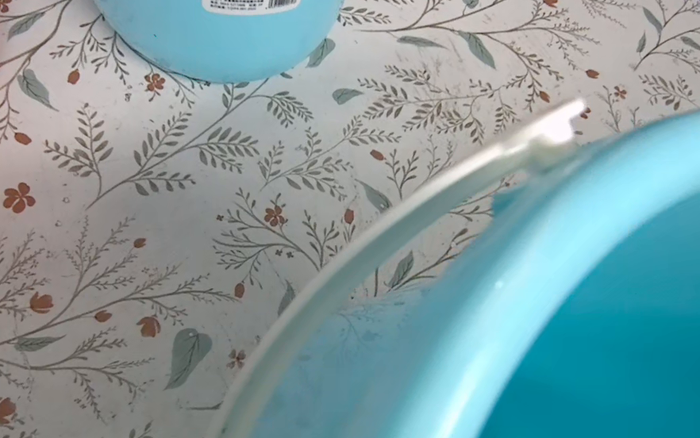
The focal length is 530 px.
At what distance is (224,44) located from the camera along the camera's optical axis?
12.45 inches

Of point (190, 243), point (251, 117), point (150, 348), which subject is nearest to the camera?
point (150, 348)

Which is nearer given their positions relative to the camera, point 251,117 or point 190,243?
point 190,243

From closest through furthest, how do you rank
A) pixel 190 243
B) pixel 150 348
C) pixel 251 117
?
pixel 150 348, pixel 190 243, pixel 251 117

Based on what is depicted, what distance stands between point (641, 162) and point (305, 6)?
266mm

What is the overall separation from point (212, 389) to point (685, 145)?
244 mm

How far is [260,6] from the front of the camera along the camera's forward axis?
295mm

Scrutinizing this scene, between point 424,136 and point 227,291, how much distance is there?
0.573 ft

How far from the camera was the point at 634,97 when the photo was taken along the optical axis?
0.462 m

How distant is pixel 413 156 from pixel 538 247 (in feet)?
1.008

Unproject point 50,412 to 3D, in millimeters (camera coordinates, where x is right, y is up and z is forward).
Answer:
(-147, -89, 245)

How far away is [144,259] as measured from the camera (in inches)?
11.53

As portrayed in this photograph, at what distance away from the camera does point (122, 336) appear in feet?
0.886

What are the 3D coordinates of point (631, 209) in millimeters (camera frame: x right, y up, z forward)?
(37, 1, 74)

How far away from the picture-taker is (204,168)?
33.0 cm

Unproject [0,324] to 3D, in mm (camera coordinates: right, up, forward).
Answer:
(-178, -50, 257)

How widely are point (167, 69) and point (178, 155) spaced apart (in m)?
0.055

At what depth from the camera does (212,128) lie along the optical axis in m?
0.344

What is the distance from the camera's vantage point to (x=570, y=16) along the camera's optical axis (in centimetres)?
48.5

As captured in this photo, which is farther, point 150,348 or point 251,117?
point 251,117

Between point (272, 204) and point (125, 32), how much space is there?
129 millimetres

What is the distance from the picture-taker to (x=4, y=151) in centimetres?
30.0
